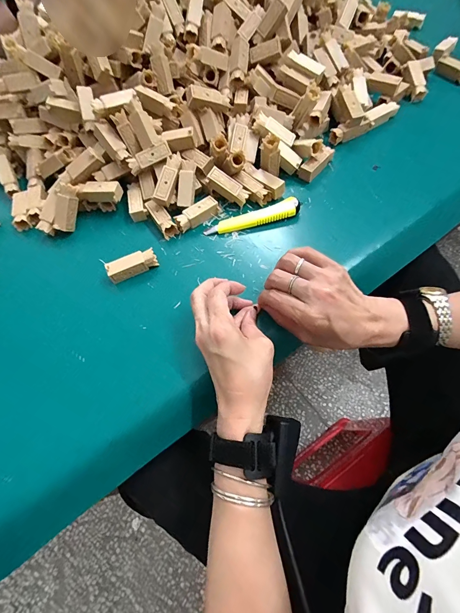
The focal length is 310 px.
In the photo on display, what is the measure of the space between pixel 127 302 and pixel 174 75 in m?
0.34

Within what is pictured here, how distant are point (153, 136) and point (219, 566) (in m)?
0.48

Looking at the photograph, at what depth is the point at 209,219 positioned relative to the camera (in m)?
0.42

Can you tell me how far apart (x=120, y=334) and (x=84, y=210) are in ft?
0.70

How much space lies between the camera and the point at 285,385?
1.02m

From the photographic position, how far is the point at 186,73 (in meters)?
0.45

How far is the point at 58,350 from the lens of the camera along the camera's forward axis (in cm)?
35.6

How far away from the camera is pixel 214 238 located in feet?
1.35

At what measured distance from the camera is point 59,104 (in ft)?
1.40

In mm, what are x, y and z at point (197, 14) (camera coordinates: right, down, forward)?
(-47, -429, 454)

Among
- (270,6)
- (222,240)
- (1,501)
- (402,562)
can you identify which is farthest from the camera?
(270,6)

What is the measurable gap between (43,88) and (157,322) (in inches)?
14.70

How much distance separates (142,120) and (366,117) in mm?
328

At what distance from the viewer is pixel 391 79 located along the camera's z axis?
1.558ft

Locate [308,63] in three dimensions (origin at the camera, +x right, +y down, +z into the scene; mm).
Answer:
(117, -362, 461)

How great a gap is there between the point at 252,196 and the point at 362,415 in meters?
0.82

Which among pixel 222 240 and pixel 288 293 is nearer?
pixel 288 293

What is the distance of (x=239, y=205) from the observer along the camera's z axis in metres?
0.43

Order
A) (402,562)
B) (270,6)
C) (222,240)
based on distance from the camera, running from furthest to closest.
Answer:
(270,6) > (222,240) > (402,562)

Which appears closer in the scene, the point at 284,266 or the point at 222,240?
the point at 284,266

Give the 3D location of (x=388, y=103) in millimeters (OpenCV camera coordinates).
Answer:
(245, -314, 477)

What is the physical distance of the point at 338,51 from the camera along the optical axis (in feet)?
1.51
